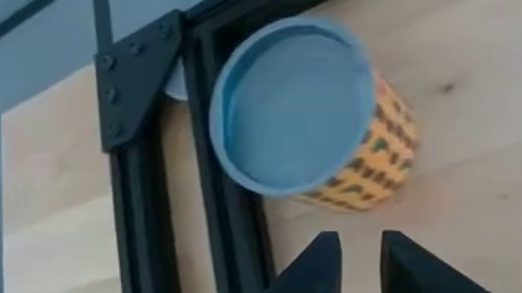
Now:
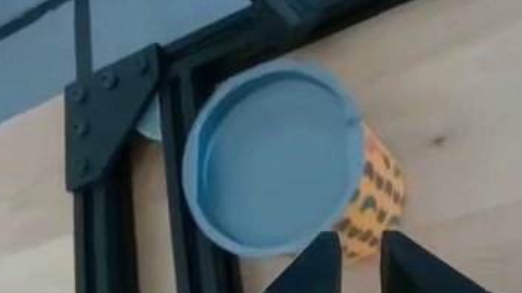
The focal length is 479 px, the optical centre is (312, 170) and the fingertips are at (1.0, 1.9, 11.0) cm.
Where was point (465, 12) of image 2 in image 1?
out of view
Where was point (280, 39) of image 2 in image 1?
out of view
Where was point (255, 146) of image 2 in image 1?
[274, 97]
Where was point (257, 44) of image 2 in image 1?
[271, 4]
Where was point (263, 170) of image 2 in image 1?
[282, 118]
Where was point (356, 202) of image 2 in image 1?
[368, 143]
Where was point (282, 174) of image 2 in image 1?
[300, 120]
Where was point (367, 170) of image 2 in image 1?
[378, 112]
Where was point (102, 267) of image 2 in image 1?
[140, 219]
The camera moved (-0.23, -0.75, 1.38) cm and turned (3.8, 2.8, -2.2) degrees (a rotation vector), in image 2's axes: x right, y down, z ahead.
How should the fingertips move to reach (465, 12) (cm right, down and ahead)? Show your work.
Same point in image 1: out of view, so can't triangulate
Depth by eye ≈ 20.2 cm
Right of the camera = (x − centre x) × depth / focal length = (465 − 312) × 20.2 / 479 = 6.5 cm
Down from the camera = (y − centre y) × depth / focal length = (12 − 170) × 20.2 / 479 = -6.7 cm
From the fingertips = (right, down, depth) − fingertips = (6.5, -6.7, 20.2) − (1.0, 1.9, 11.0) = (5.5, -8.6, 9.2) cm
Between the fingers? no
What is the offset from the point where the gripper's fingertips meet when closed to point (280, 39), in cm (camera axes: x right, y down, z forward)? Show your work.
Same point in image 1: out of view, so can't triangulate
Depth by eye ≈ 21.1 cm
Right of the camera = (x − centre x) × depth / focal length = (280 − 312) × 21.1 / 479 = -1.4 cm
Down from the camera = (y − centre y) × depth / focal length = (39 − 170) × 21.1 / 479 = -5.8 cm
From the fingertips = (right, down, depth) − fingertips = (-1.4, -5.8, 21.1) − (1.0, 1.9, 11.0) = (-2.4, -7.7, 10.1) cm
Between the fingers? no
